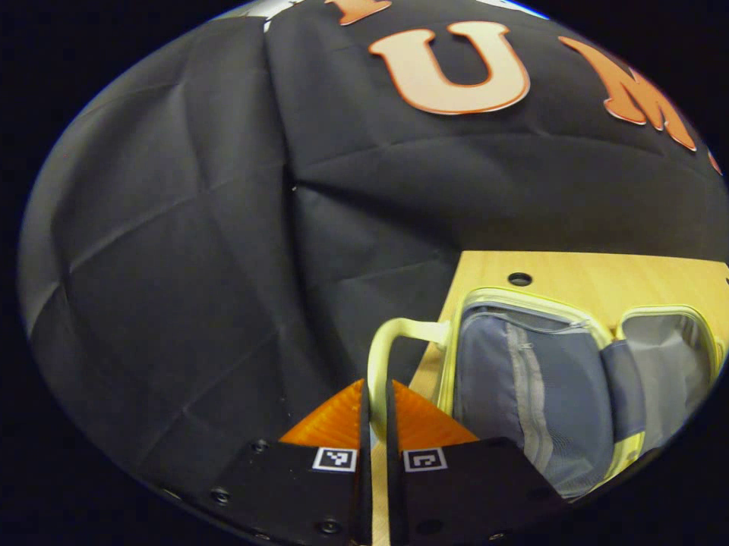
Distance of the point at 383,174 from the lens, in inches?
About 21.5 inches
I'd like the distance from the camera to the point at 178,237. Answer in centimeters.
About 35.6 centimeters
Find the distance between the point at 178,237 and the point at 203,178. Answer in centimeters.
About 15.9 centimeters
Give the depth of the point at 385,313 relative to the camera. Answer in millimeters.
About 739 millimeters
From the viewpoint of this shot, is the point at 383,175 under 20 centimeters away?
Nope
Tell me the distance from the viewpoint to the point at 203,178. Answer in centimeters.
About 39.9 centimeters
